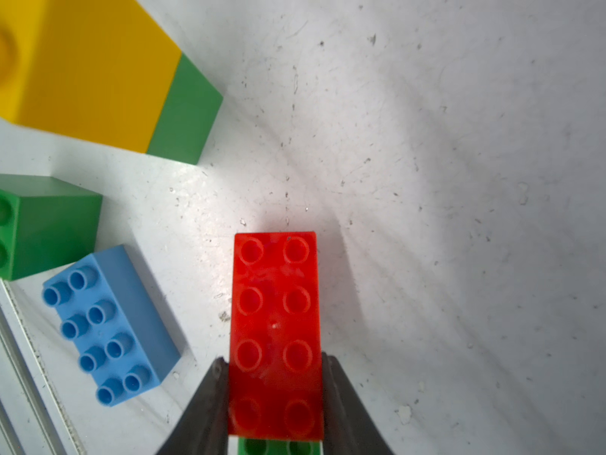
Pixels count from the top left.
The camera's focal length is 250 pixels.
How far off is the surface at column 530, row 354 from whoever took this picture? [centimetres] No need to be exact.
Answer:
about 12cm
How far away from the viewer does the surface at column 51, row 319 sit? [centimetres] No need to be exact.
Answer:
about 12cm
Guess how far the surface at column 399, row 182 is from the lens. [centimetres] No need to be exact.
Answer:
about 11cm
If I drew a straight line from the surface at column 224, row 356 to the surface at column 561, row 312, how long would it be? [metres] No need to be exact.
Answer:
about 0.15m
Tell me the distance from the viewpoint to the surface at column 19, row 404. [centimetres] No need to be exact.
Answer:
about 13cm
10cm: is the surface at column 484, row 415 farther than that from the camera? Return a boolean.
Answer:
true
